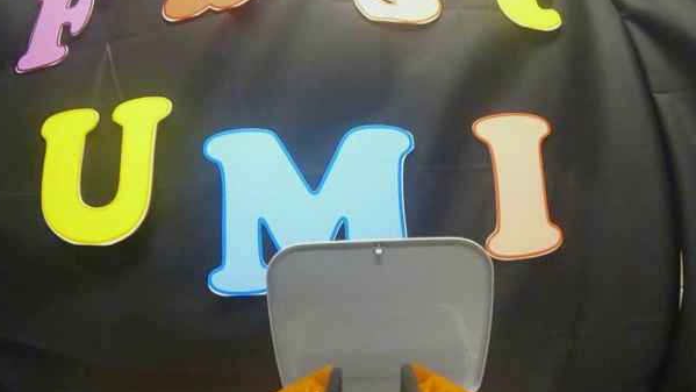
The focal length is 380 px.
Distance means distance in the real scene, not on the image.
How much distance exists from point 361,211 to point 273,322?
0.307m

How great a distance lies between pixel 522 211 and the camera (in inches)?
23.02

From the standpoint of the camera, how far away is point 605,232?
578mm

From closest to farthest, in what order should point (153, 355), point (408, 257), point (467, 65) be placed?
point (408, 257) < point (153, 355) < point (467, 65)

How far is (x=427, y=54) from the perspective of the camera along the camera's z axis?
0.629 m

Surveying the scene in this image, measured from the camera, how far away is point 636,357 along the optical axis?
0.524m

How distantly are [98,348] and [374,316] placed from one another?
0.578m

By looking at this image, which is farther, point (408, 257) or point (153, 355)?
point (153, 355)

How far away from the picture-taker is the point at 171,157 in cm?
56.8

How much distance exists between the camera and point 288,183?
571 millimetres

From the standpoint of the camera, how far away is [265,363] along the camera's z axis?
0.535 m

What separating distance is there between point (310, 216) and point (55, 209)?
47.9 cm

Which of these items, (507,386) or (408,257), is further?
(507,386)

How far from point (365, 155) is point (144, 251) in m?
0.407

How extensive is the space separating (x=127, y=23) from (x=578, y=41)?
0.975 m

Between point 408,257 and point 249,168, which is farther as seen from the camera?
point 249,168

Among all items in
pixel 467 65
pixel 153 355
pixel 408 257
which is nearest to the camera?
pixel 408 257

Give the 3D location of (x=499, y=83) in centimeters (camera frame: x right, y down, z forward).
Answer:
(27.9, -24.2, 62.2)

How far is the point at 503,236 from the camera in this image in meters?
0.579

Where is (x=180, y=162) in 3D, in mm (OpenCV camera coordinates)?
(-278, -65, 568)

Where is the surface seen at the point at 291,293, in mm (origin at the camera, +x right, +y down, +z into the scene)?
(-47, 89, 286)

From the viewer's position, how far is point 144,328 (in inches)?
20.66

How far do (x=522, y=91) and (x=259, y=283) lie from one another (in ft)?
1.986
